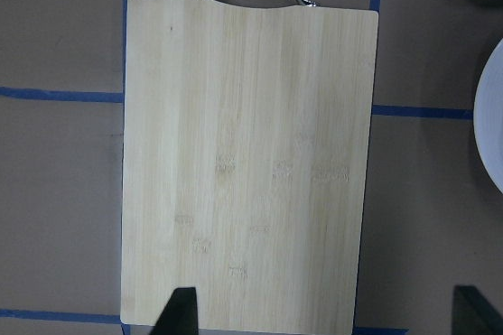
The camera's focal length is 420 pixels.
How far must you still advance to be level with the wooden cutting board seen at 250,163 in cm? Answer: ~26.2cm
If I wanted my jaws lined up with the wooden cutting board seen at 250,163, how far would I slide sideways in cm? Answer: 5.3cm left
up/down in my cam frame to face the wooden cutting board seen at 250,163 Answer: Up
